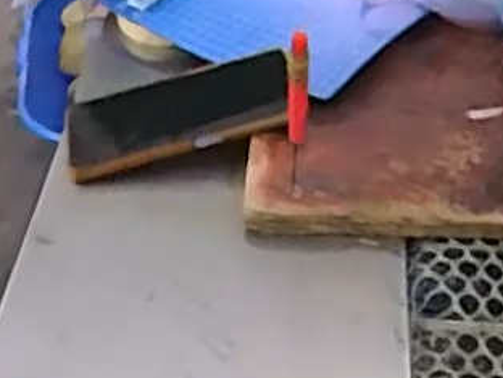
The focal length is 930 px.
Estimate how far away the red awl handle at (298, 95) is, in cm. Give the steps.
Edge pixels: (297, 31), (297, 145)
Physical span ≈ 6.2 cm
Span in pixels = 145 − 31 = 114 px
Distance from the camera = focal length × physical span / span in pixels = 930 × 6.2 / 114 = 50.6 cm
